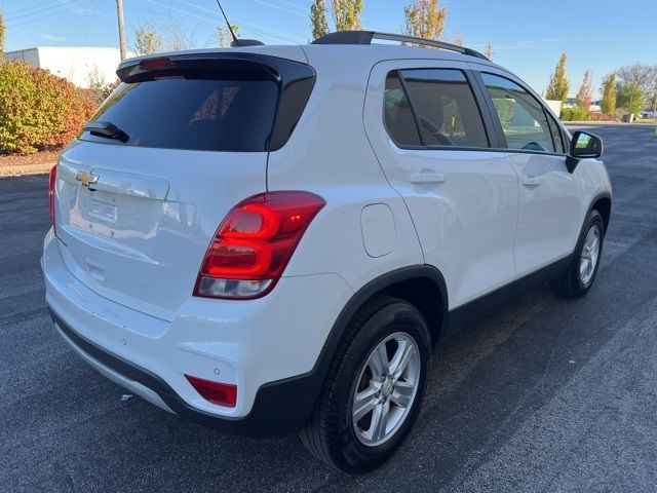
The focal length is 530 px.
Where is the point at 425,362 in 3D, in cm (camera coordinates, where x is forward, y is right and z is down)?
(265, 48, 57)

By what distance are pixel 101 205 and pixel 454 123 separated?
72.1 inches

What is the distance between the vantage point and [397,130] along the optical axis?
2.44 m

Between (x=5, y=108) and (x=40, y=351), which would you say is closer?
(x=40, y=351)

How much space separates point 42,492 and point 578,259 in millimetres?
3969

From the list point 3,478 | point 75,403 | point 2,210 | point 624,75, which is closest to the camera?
point 3,478

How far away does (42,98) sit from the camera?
13.6 meters

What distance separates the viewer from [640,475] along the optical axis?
96.0 inches

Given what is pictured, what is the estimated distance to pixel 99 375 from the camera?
10.7 ft

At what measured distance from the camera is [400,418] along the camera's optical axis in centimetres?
259

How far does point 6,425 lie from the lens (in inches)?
110

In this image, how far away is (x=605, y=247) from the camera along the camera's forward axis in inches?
252

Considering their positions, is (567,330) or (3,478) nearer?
(3,478)

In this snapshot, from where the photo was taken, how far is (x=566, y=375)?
3350mm

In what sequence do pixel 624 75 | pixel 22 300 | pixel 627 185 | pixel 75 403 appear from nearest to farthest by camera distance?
pixel 75 403
pixel 22 300
pixel 627 185
pixel 624 75

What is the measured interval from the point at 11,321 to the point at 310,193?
10.4 ft

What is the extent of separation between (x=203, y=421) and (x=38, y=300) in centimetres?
314

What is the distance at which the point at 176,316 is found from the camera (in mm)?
1982

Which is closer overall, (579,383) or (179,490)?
(179,490)

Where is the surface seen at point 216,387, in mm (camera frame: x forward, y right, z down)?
(1918, -404, 507)

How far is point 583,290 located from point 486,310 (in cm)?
198

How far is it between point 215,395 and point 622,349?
9.88 ft

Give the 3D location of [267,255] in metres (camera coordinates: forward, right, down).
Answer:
(1.87, -0.21, 0.03)
